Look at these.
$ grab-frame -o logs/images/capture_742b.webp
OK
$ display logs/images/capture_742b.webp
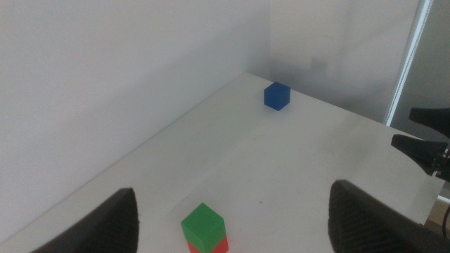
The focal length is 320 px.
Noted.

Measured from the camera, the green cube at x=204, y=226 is 19.7 inches away.
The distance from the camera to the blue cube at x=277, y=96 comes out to 33.0 inches.
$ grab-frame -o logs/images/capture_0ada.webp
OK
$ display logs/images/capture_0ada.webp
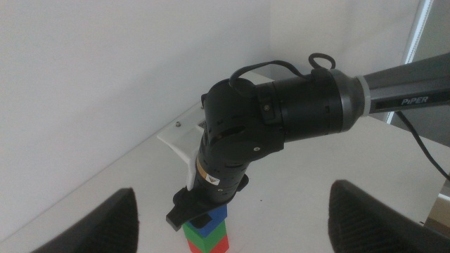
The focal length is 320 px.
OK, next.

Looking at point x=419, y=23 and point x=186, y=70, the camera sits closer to point x=419, y=23.
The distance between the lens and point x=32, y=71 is 22.1 inches.
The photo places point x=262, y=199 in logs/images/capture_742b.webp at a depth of 26.2 inches.
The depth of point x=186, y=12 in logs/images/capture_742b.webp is 30.1 inches.
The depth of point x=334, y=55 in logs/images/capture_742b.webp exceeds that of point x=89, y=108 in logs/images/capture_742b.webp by 11.6 inches.
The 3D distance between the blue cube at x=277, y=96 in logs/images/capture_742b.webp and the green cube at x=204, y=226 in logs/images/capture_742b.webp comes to 17.6 inches.
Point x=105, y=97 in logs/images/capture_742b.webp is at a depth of 27.1 inches.
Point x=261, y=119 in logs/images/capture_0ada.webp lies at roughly 10.6 inches from the camera.
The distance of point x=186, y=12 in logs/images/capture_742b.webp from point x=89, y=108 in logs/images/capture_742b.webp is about 12.6 inches.
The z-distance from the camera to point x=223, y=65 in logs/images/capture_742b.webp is 37.1 inches.
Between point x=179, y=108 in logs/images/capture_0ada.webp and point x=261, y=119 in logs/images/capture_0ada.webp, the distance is 24.6 inches.
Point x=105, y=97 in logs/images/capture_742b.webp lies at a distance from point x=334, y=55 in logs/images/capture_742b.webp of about 26.1 inches.
